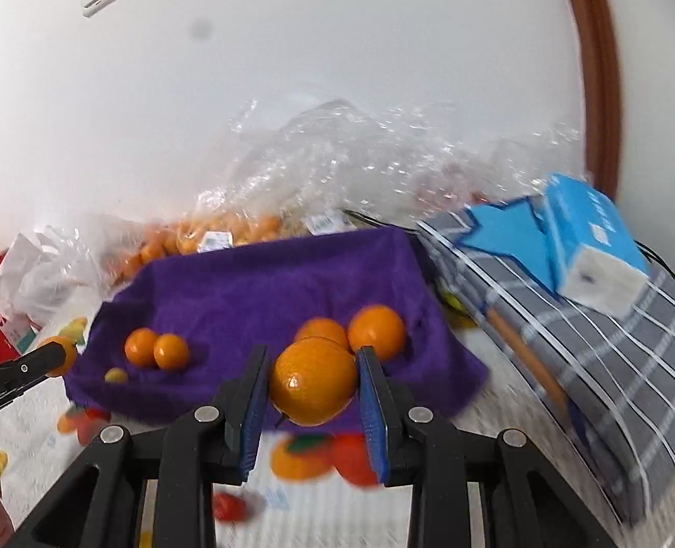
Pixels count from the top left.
Q1. Range to pixel column 501, row 41?
A) 0.490 m
B) 0.239 m
C) 0.702 m
D) 0.343 m
A1. D) 0.343 m

Q2. Range to pixel column 528, row 75?
A) 0.165 m
B) 0.366 m
C) 0.246 m
D) 0.110 m
A2. B) 0.366 m

Q3. Range to pixel column 543, row 151?
A) 0.625 m
B) 0.404 m
A3. B) 0.404 m

